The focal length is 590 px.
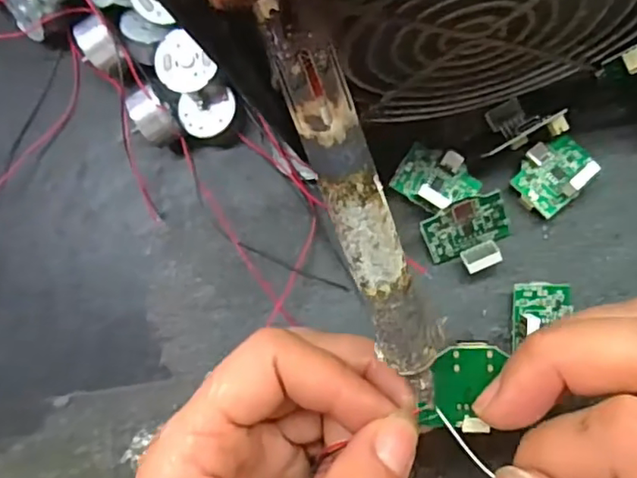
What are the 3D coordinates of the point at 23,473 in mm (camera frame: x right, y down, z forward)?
(-115, 92, 243)

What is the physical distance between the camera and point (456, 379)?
0.513 feet

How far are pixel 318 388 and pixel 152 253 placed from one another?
114 millimetres

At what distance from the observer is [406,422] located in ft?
0.514

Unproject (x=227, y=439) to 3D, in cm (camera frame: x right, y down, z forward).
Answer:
(-2.3, 5.2, 15.5)

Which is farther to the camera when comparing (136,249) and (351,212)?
(136,249)

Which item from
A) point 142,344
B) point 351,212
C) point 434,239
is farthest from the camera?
point 142,344

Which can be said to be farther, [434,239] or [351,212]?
[434,239]

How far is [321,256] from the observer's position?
0.231m

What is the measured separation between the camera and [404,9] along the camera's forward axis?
14.6cm

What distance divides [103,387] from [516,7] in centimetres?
20.3

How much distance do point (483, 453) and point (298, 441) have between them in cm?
5.8

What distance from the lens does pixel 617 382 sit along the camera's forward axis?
0.422 feet

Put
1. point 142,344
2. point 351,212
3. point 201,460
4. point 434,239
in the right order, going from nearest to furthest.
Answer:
point 351,212
point 201,460
point 434,239
point 142,344

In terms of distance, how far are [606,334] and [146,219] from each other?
0.181 meters

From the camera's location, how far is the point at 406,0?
14.2 cm

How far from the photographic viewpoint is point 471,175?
0.735 ft

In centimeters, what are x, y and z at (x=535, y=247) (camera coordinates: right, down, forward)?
(8.2, 0.3, 21.7)

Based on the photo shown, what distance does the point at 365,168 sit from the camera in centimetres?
11.6

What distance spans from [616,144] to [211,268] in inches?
6.51

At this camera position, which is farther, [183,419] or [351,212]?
[183,419]

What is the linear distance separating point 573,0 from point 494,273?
3.98 inches

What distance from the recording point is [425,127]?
0.722ft
